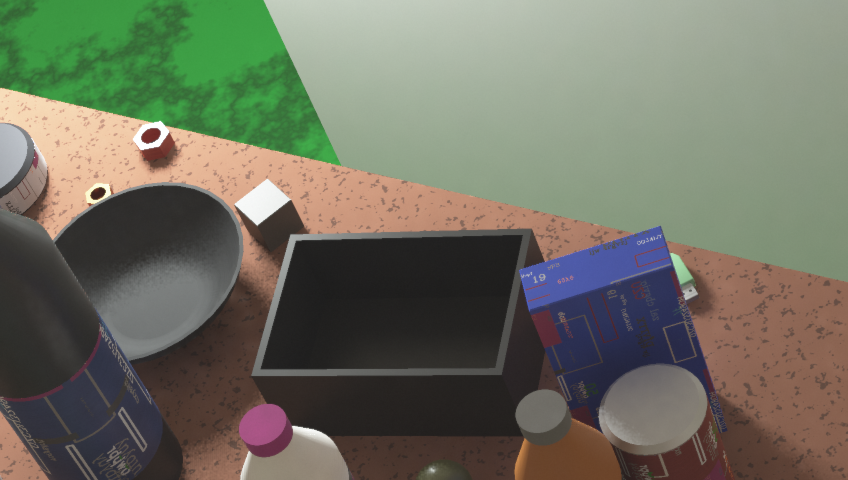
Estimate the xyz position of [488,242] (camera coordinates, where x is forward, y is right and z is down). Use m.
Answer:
(1.675, 0.043, 0.002)

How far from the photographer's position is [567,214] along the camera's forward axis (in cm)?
237.3

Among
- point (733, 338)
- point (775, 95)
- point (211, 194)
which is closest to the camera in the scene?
point (733, 338)

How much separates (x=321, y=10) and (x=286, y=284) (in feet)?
2.105

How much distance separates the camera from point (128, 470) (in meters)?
1.657

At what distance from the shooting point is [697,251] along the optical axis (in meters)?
1.702

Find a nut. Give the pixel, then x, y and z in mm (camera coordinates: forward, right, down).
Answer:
(151, 135), at (1916, -210, -81)

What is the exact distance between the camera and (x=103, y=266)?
183.5 cm

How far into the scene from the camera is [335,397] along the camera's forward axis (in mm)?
1651

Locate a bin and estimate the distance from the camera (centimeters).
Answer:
(402, 327), 172.9 centimeters

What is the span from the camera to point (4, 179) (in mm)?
1888

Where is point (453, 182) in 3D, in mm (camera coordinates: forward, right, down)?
(2426, 29, -56)

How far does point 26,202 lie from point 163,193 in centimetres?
13.3

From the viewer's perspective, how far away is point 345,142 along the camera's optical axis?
8.082 feet

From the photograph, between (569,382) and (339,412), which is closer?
(569,382)

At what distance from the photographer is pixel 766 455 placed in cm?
158.3

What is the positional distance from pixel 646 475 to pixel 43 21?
208.0cm

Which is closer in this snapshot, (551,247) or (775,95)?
(551,247)

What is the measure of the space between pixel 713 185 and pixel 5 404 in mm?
830
